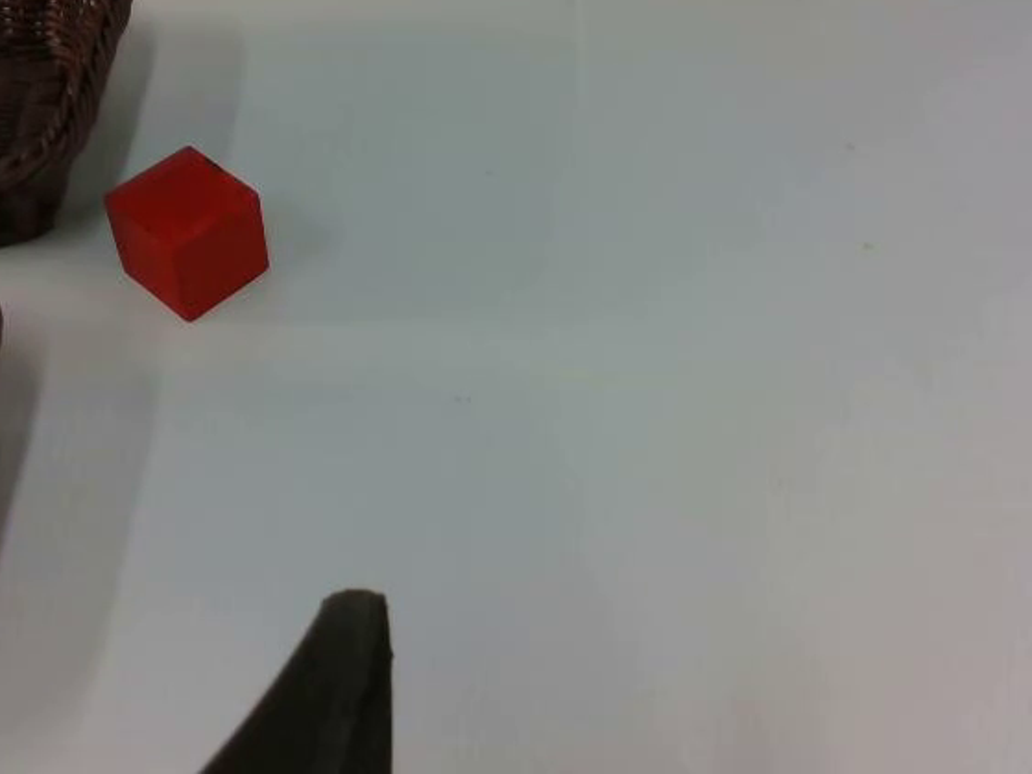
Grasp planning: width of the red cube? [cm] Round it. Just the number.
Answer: 7
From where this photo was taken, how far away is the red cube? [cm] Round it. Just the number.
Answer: 49
